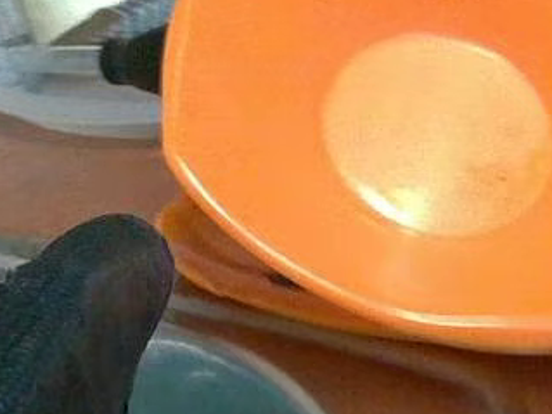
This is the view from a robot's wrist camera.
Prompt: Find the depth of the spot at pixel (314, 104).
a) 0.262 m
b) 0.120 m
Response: a

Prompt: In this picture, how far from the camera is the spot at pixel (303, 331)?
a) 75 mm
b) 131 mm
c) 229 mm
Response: c

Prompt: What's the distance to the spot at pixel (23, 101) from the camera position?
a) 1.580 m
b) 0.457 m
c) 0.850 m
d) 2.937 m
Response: b

